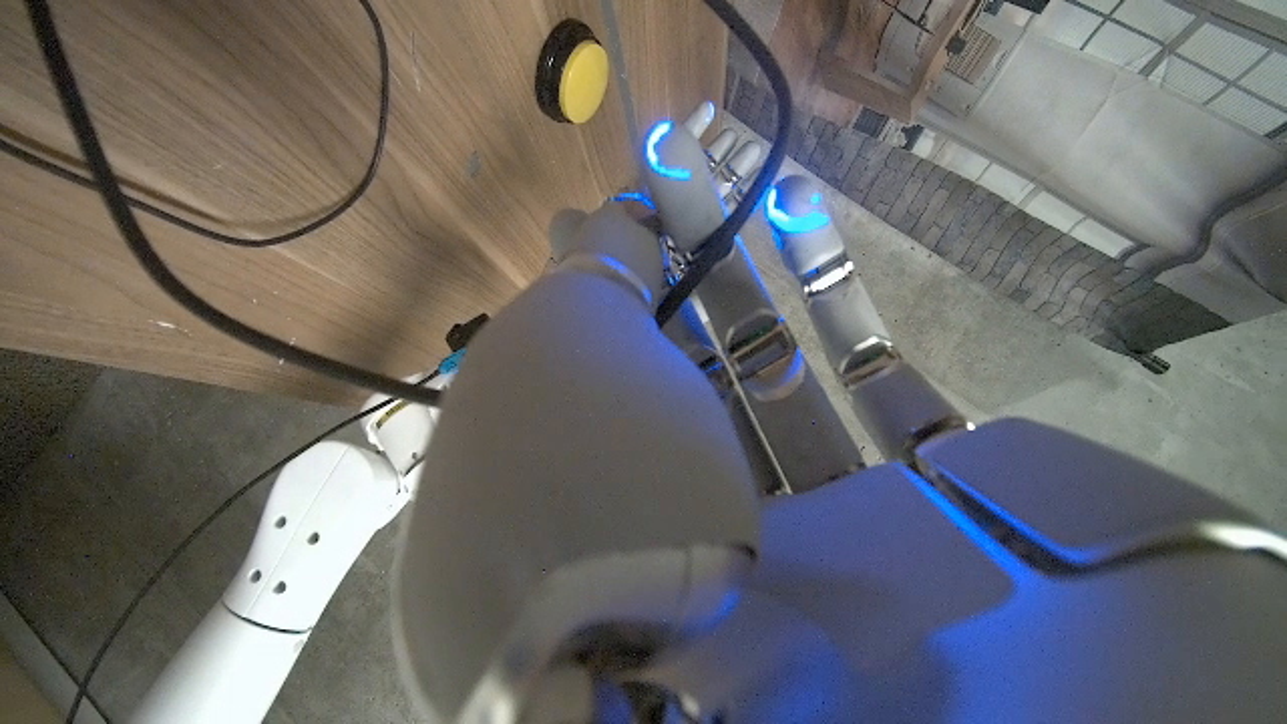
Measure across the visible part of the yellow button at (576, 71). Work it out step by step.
Real size: about 7.7 cm
Edges: (535, 71), (608, 71)
Apparent size = 608 - 535 = 73 px
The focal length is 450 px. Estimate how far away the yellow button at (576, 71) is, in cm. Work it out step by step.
Distance from the camera = focal length * real size / apparent size = 450 * 7.7 / 73 = 47.5 cm
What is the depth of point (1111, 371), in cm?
78.8
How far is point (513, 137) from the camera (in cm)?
45.6
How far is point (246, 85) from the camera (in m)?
0.260
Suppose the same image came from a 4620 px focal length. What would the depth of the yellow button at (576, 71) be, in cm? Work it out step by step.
Distance from the camera = focal length * real size / apparent size = 4620 * 7.7 / 73 = 487.3 cm
